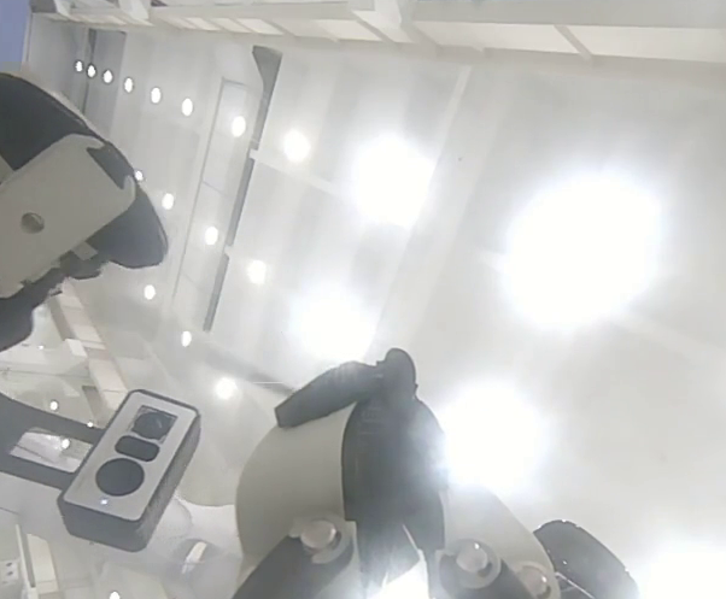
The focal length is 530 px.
camera to pixel (575, 28) distance pls
I need it in meters. Just the number. -> 3.90
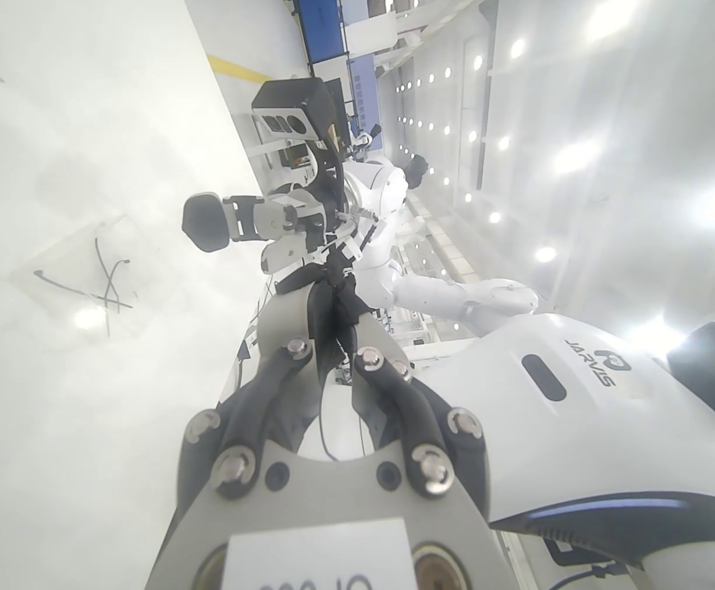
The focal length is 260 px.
camera to pixel (377, 16) distance pls
I need it in meters. Just the number. -> 4.46
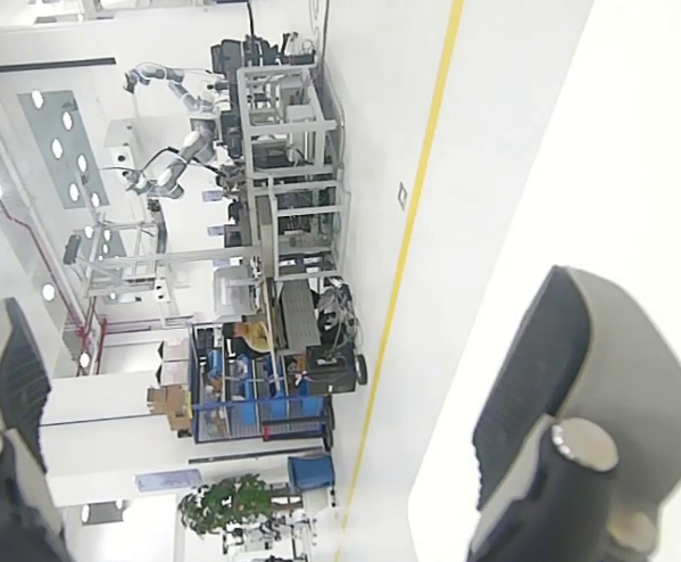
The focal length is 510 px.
camera to pixel (267, 388) distance pls
I need it in meters. Just the number. -> 5.52
